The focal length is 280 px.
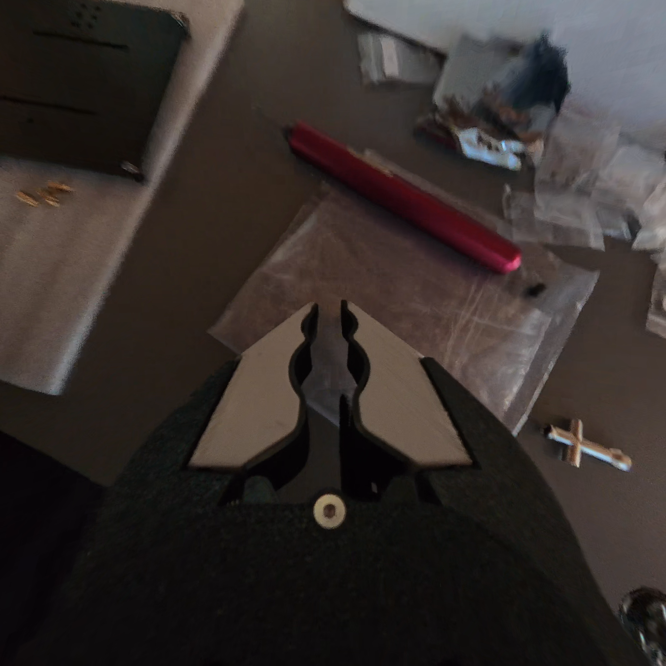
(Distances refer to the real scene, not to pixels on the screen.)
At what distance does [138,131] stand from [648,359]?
357 mm

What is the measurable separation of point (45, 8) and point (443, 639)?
0.37 m

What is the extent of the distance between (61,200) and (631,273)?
0.38 meters

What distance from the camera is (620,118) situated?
20.3cm

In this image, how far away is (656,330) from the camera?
181 millimetres

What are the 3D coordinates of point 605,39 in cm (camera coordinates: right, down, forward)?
(16.8, -18.1, 17.2)

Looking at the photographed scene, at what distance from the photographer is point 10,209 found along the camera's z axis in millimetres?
174

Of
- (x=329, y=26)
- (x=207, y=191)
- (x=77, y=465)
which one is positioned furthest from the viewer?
(x=329, y=26)

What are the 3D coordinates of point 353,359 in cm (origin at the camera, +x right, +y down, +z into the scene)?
(0.8, 1.0, 10.5)

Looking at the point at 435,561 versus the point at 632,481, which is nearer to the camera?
the point at 435,561

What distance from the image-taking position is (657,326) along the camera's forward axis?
0.18 metres

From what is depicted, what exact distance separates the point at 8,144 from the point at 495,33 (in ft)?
1.07

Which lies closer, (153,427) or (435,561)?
(435,561)

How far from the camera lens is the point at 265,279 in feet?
0.58

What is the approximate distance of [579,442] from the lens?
0.525 ft

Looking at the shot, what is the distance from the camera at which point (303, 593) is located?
42mm

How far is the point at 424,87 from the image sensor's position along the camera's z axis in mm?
210

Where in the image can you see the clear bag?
(414, 288)
